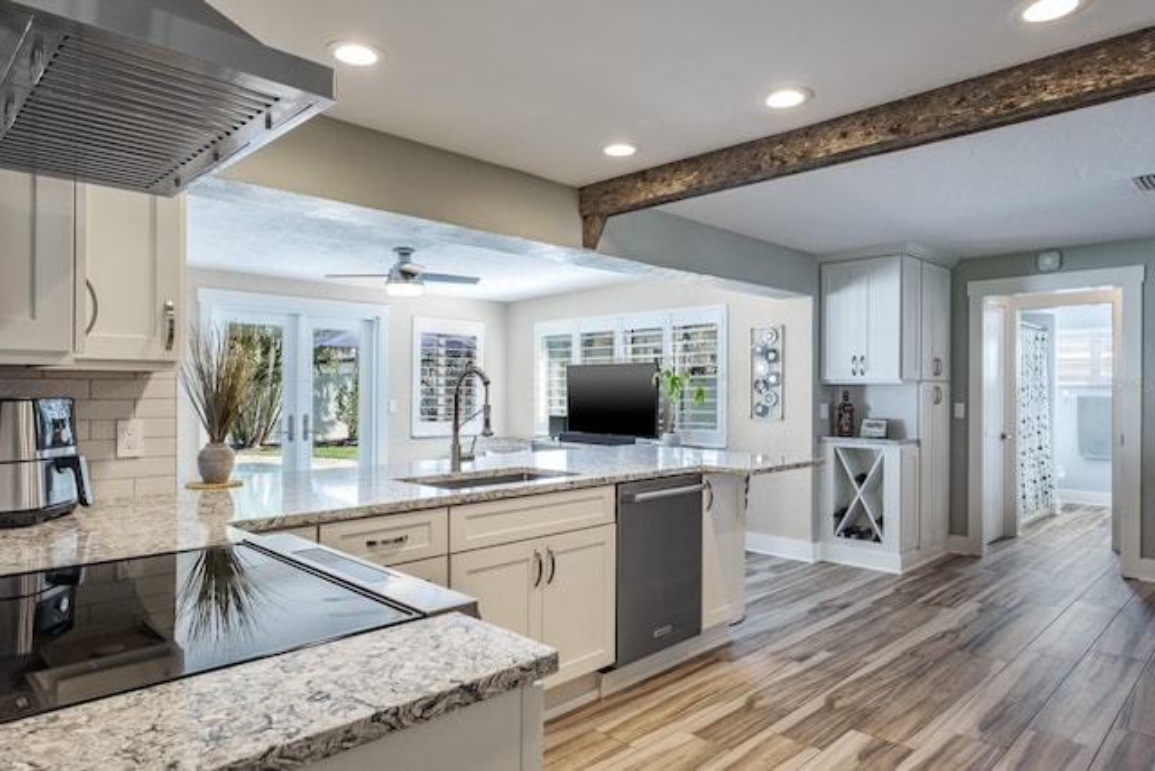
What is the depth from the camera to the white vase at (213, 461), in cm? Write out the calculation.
Edges: (216, 442), (216, 485)
True span across the line of sight ~ 14.8 cm
Span in pixels = 485 - 442 = 43 px
Focal length ~ 720 px
Distance = focal length * true span / span in pixels = 720 * 14.8 / 43 = 247.8 cm
